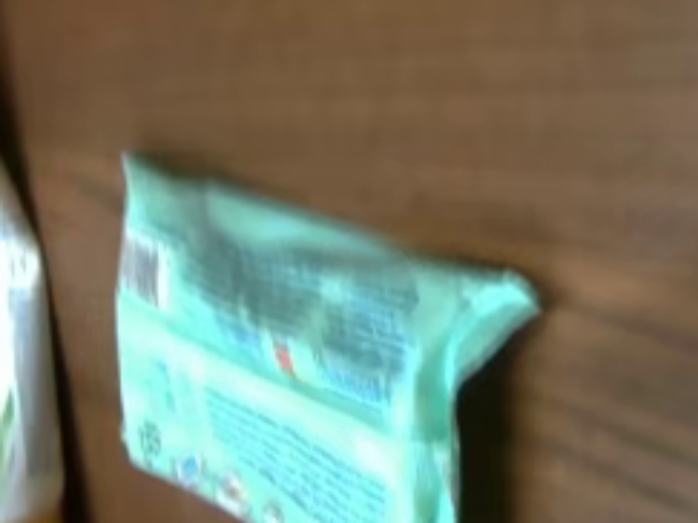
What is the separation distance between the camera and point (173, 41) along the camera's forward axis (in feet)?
0.786

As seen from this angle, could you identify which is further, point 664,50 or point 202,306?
point 202,306

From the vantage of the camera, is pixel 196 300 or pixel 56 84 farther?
pixel 56 84

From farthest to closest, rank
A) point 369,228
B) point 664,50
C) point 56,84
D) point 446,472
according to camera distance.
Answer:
point 56,84
point 369,228
point 446,472
point 664,50

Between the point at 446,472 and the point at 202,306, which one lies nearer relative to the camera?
the point at 446,472

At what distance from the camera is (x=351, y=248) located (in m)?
0.204

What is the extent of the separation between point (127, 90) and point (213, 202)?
1.97 inches

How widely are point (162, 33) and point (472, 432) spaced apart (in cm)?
12.7

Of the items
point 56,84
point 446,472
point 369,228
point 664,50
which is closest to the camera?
point 664,50

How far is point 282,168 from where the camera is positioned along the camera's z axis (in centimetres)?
22.2

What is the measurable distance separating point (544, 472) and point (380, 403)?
0.127 ft

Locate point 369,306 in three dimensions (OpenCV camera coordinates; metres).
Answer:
(0.004, 0.009, 0.183)

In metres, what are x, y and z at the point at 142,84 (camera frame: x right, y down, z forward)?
(-0.053, -0.046, 0.252)

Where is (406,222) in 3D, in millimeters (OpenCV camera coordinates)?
(13, -8, 199)

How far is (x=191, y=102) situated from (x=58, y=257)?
88 mm

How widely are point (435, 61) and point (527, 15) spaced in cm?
2.3

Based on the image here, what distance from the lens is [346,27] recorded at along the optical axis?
199 mm

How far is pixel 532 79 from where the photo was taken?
0.171m

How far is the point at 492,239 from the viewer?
0.605 feet

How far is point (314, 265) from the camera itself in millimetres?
198

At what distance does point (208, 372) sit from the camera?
0.215 meters

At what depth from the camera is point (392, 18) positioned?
19.0cm

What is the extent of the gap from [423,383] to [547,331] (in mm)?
27
